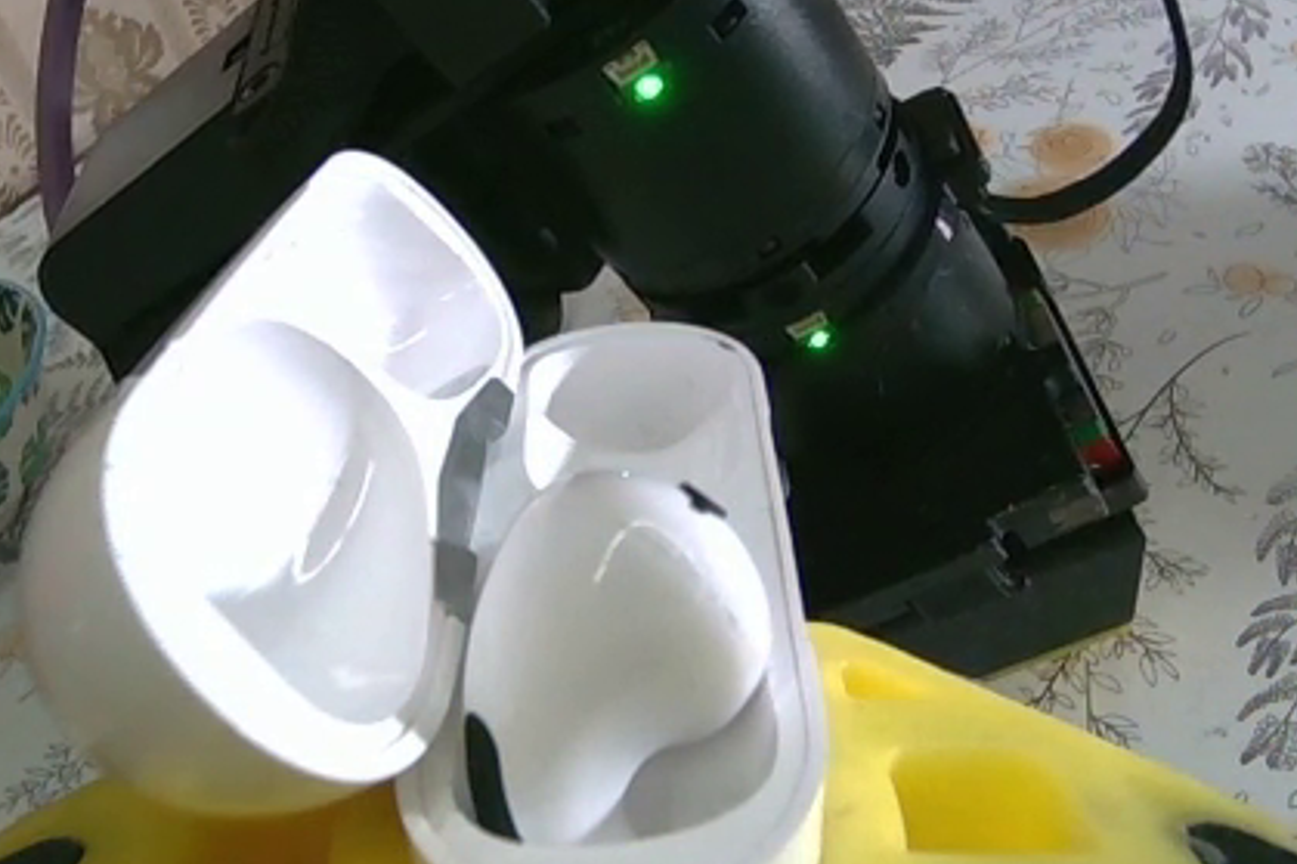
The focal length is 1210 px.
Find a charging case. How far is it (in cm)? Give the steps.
Pixel: (261, 549)
Edge pixels: (130, 379), (818, 802)
Apparent span = √((818 − 130)² + (802 − 379)²) = 808 px
Real span ≈ 3.7 cm
Distance from the camera = focal length × real span / apparent span = 1210 × 3.7 / 808 = 5.5 cm
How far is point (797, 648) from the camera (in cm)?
6.2
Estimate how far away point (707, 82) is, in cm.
16.9
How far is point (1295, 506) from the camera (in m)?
0.298
